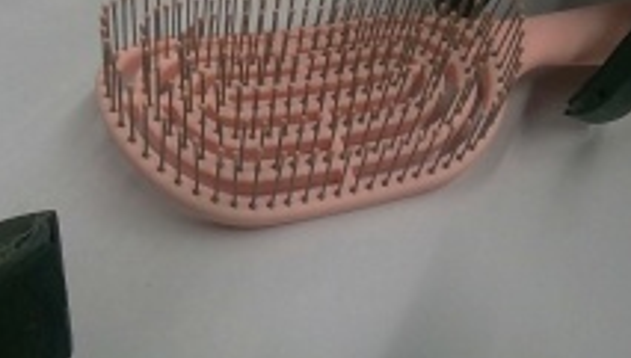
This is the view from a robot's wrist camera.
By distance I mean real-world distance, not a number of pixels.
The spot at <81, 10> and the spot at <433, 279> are 14.5 cm apart.
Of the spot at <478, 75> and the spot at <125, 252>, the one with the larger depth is the spot at <478, 75>.
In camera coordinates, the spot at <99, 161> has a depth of 17.9 cm.
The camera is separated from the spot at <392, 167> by 18.2 cm.
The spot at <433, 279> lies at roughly 17.2 cm from the camera.
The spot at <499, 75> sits 19.7 cm from the camera.
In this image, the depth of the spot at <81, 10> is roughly 21.6 cm.
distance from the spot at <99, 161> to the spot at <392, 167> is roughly 8.2 cm
